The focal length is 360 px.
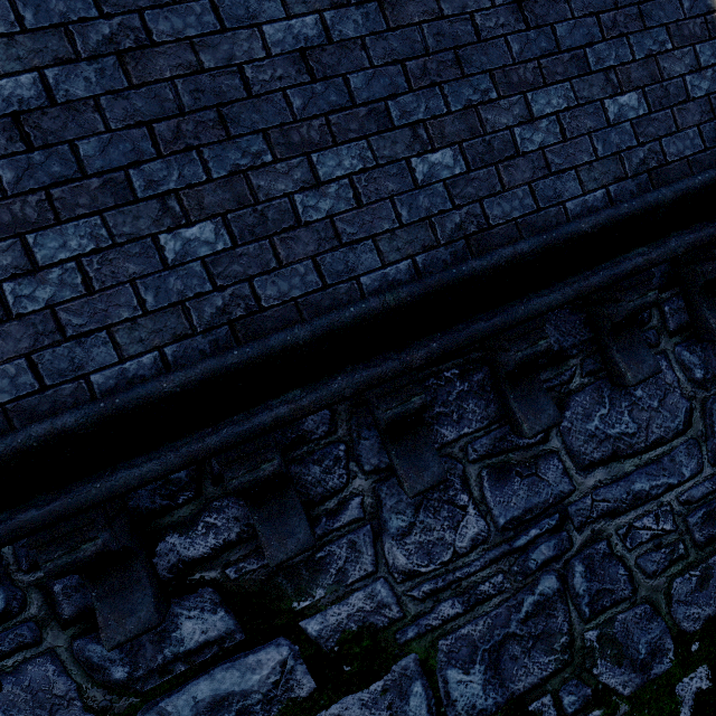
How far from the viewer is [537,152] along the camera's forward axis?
2.34 m

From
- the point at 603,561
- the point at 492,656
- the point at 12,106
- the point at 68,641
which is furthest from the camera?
the point at 603,561

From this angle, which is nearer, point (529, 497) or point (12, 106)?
point (12, 106)

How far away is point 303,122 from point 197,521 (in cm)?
256

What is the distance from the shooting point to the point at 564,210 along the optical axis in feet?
7.80

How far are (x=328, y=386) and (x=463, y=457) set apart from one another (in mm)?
1312

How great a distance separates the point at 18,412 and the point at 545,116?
137 inches

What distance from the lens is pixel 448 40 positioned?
2.23 m

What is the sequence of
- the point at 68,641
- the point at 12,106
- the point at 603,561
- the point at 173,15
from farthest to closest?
the point at 603,561 > the point at 68,641 > the point at 173,15 > the point at 12,106

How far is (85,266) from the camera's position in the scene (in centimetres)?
182

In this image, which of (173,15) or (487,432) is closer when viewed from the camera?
(173,15)

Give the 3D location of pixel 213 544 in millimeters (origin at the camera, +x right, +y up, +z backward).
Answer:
(-966, -1242, -2387)

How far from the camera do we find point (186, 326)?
75.1 inches

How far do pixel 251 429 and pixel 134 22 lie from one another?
2.24 metres

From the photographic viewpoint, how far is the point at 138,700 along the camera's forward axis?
2.29 meters

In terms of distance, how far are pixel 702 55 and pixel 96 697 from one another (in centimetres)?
603

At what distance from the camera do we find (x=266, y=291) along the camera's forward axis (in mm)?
1992

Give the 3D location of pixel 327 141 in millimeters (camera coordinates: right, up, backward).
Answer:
(-178, 1252, -2070)

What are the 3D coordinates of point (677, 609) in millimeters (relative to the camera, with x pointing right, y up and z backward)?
(2797, -2199, -3135)

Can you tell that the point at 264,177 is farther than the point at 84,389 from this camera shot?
Yes

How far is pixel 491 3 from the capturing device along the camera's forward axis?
7.52ft

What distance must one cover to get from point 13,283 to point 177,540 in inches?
68.6

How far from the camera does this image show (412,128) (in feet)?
7.13
